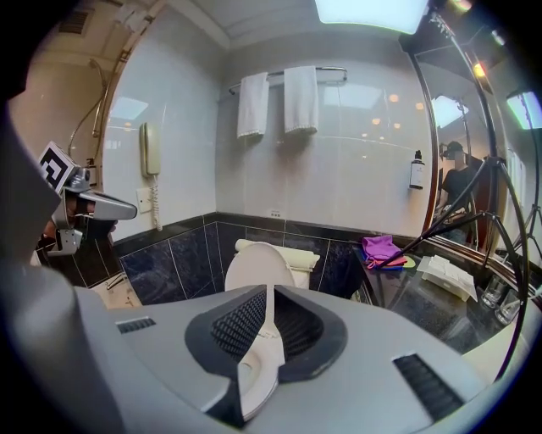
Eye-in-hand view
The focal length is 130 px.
1. Estimate how far from the lens the lid at pixel (258,262) is. (in millimetres)
523 mm
2. What's farther from the viewpoint: the spot at (334,290) or the spot at (165,134)?
The spot at (334,290)
3. Report the depth value at the spot at (290,127). (in millimetres)
445 mm
4. What's the z-distance of the spot at (370,157) from the camera? (in millimetres)
437 mm
5. Distance between the lid at pixel (258,262) and the spot at (334,290) please
(in millimetres)
487 mm
6. How distant is the spot at (293,213) from the spot at (165,134)? (in millimetres)
699 mm
7. How far from the camera would you say the spot at (253,108) is? (in millimetres)
462 mm
8. How far from the camera would you say the spot at (348,140) is? (in millimetres)
453 mm
